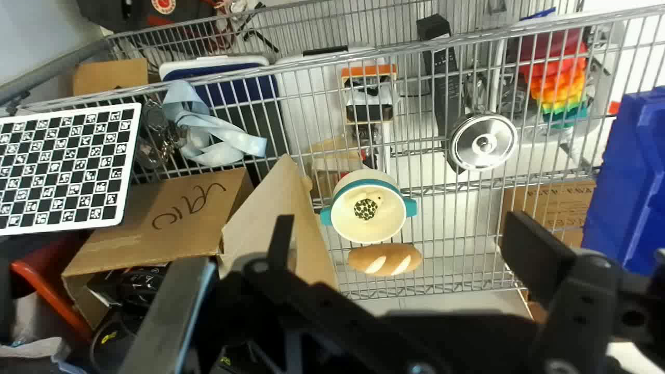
How much distance separates the camera from the toy bread loaf located at (384, 259)? Use a full sentence. -> The camera depth at the toy bread loaf located at (384, 259) is 76.5 centimetres.
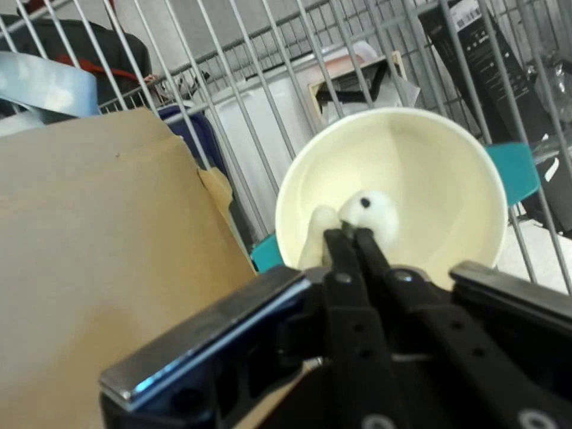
How much distance separates the camera from the spot at pixel (209, 319)? Use a full sentence. -> The camera depth at the spot at pixel (209, 319) is 10.7 centimetres.
